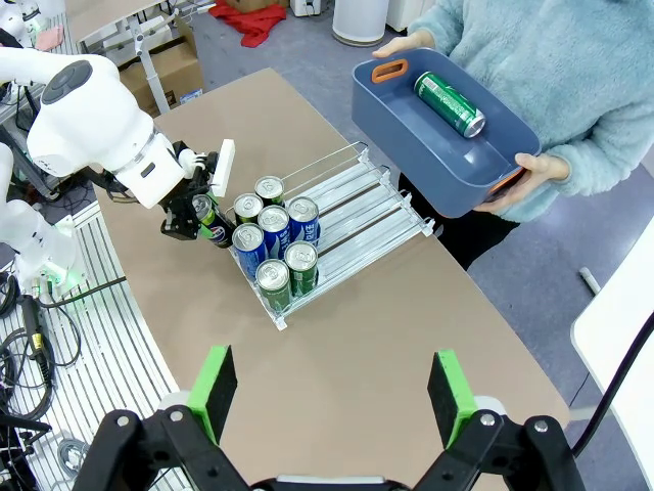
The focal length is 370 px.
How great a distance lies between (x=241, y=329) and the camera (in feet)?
2.166

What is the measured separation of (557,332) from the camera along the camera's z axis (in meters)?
1.605

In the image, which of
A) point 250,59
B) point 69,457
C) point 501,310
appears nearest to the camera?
point 69,457

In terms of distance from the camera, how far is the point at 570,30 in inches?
15.75

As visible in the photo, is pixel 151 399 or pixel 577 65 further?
pixel 151 399

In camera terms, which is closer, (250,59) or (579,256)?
(579,256)

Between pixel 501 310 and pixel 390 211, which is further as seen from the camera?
pixel 501 310

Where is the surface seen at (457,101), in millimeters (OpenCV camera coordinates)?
(237, -275, 594)

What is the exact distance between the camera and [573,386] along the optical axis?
1492 millimetres

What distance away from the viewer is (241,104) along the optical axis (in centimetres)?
91.1

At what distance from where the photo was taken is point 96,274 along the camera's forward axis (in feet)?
2.728

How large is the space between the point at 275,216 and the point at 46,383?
72.0 cm

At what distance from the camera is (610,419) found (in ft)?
4.440

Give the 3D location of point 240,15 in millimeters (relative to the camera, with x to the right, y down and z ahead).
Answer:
(-688, -1929, 2479)

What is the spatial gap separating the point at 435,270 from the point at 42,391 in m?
0.986

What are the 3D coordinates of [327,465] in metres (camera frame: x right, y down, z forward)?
(0.003, 0.363, 0.561)

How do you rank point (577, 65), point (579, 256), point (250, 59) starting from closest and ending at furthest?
point (577, 65) < point (579, 256) < point (250, 59)

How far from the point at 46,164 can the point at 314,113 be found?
2.248 ft

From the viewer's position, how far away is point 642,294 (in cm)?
72.9

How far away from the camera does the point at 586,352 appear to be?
66.3 centimetres

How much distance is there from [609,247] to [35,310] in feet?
9.078

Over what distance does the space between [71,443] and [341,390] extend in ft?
2.156

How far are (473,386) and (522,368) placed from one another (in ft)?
0.391
